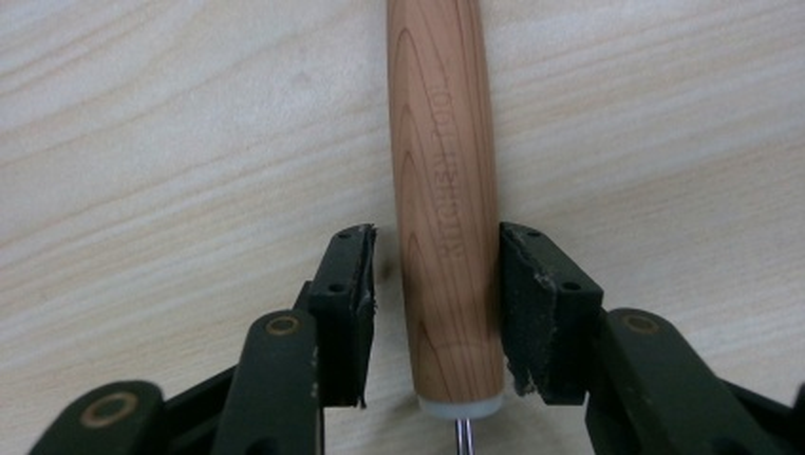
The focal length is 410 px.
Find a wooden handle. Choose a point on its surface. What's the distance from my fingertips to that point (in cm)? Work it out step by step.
Where the fingertips would meet: at (440, 251), depth ≈ 11.2 cm
Wooden handle: at (445, 186), depth ≈ 8.8 cm
Ahead = object depth - fingertip depth = 8.8 - 11.2 = -2.4 cm
Right of the fingertips ≈ -0.1 cm
Down from the fingertips ≈ -1.5 cm
Straight-line distance = sqrt(ahead^2 + right^2 + down^2) = sqrt((-2.4)^2 + (-0.1)^2 + (-1.5)^2) = 2.8 cm
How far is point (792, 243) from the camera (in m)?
0.117
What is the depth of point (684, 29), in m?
0.110
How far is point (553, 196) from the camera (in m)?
0.118
